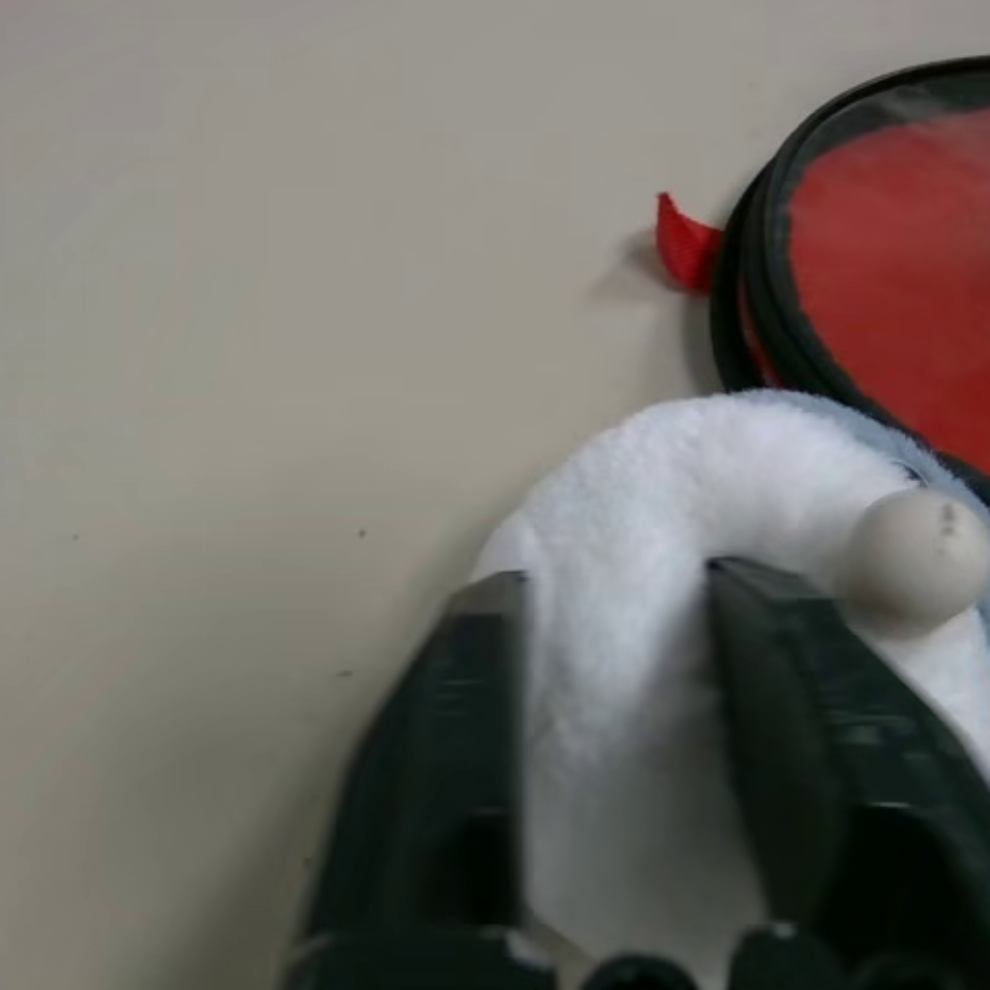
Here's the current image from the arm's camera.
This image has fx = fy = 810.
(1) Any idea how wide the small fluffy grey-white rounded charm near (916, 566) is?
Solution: My estimate is 1.4 cm.
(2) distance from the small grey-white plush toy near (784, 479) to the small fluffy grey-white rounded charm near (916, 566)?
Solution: I'd say 2.4 cm.
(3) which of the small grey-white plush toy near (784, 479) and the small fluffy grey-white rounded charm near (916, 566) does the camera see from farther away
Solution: Looks like the small grey-white plush toy.
